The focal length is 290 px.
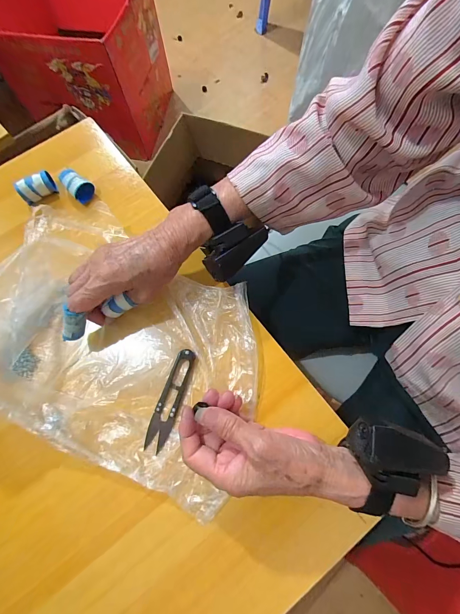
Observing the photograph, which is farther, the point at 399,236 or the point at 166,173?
the point at 166,173

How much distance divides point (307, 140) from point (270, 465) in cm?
27.7

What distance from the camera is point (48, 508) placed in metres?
0.27

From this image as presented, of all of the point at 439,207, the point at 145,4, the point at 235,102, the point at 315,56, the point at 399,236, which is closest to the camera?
the point at 439,207

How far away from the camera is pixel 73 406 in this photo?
0.29 meters

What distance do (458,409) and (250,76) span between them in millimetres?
1299

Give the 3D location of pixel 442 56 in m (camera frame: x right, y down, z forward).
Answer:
(0.133, -0.157, 0.183)

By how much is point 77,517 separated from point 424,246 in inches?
16.36

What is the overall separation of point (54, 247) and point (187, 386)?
205 millimetres

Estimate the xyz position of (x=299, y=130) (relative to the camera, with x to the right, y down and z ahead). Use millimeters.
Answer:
(63, -160, 265)

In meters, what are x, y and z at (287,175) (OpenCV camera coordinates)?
(0.053, -0.122, 0.271)

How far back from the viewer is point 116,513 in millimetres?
274

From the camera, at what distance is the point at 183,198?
93.9 cm

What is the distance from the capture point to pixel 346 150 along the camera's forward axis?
26.5cm

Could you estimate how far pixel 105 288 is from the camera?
0.27 m

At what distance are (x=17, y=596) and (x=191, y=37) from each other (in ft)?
5.43

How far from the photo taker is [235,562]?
25.8 cm

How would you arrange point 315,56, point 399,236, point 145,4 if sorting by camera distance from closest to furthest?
point 399,236
point 315,56
point 145,4

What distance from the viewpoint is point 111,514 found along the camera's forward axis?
0.899 ft

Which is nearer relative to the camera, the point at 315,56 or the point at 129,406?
the point at 129,406

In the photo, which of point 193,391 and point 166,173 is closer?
point 193,391

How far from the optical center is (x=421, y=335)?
28.9cm

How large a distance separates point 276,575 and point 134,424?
0.18 meters
